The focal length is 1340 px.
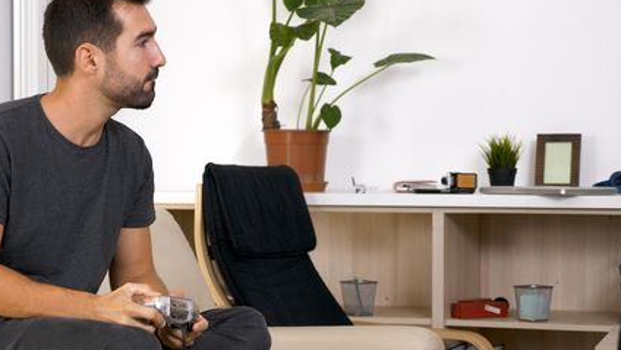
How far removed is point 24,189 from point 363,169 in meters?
2.14

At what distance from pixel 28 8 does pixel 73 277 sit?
1.93 m

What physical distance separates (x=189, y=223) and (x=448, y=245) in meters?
0.94

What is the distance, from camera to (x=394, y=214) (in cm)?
435

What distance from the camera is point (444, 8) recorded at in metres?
4.23

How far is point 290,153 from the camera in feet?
13.2

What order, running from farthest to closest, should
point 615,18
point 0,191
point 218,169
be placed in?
1. point 615,18
2. point 218,169
3. point 0,191

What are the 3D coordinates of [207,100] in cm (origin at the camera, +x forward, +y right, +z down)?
(446, -34, -25)

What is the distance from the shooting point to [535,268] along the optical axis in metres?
4.22

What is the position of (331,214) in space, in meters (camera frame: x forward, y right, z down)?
(4.40, 0.07, 0.13)

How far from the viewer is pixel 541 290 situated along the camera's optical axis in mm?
3840

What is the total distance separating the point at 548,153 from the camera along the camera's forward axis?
4.05 meters

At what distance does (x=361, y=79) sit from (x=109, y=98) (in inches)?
77.0

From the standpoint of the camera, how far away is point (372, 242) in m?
4.36

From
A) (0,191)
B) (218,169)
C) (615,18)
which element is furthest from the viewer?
(615,18)

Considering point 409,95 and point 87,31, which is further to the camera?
point 409,95

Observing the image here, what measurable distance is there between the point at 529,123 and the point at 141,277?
1901mm

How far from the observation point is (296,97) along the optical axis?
437 cm

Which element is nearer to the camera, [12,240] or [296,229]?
[12,240]

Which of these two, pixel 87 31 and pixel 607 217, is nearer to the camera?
pixel 87 31

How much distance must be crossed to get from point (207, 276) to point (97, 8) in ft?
3.64

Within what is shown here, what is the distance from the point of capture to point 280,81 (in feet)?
14.4

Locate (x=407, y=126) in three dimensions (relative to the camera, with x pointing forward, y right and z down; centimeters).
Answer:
(426, 31, -15)
